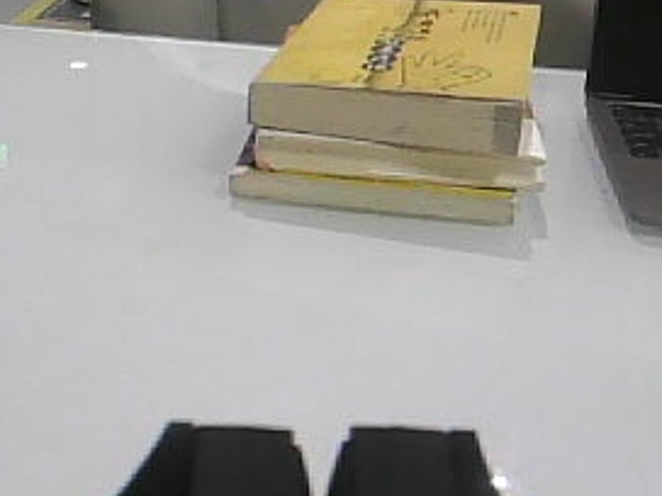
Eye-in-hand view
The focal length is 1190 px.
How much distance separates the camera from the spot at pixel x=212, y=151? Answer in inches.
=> 27.7 inches
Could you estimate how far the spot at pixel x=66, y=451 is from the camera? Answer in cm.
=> 42.8 centimetres
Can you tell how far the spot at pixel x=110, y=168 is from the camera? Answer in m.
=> 0.670 metres
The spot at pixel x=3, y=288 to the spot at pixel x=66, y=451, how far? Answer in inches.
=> 5.2 inches
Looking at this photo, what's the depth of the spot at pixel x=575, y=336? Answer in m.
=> 0.530 metres
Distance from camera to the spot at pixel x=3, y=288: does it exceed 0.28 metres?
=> Yep
